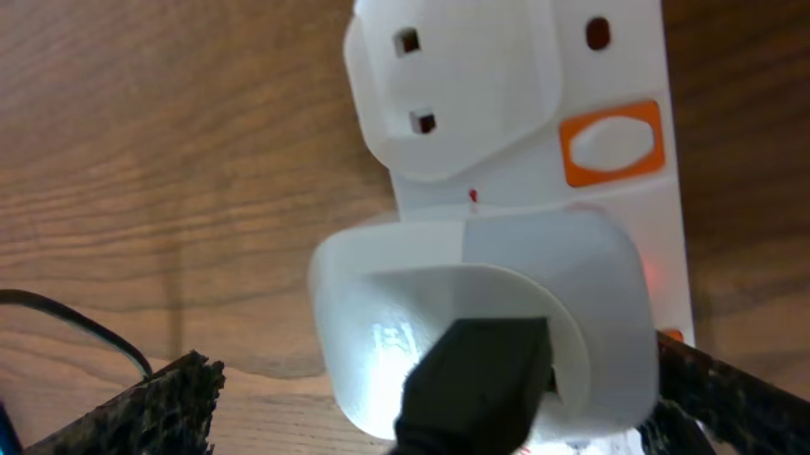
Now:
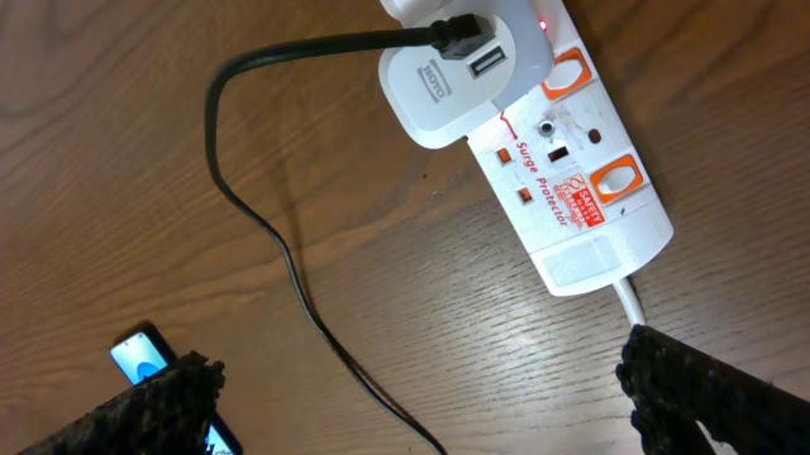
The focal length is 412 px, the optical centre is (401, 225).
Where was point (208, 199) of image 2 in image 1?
[73, 245]
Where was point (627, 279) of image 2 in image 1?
out of view
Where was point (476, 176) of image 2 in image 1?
hidden
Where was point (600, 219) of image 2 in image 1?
out of view
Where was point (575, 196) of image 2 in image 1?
out of view
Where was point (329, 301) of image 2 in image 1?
hidden
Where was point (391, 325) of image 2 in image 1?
out of view
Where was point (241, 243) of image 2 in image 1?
[104, 317]
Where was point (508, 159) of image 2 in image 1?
hidden
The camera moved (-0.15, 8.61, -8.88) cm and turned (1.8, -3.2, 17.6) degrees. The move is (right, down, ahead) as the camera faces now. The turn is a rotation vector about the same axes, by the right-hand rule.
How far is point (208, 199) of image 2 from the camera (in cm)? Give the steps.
Same point in image 1: (73, 245)
Lens distortion: small
Without the rotation = (73, 245) rotated by (-1.8, 3.2, -17.6) degrees = (129, 348)
Shift in y = 348 - 199 = 149 px
Pixels from centre = 348 - 225 = 123 px
Depth = (focal length * move down - pixels from centre * move ahead) / shift = (412 * 8.61 - 123 * (-8.88)) / 149 = (3547.32 - (-1092.24)) / 149 = 4639.56 / 149 = 31.1 cm
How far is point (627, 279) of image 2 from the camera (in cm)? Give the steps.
Same point in image 1: out of view, so can't triangulate
Estimated depth ≈ 22.3 cm
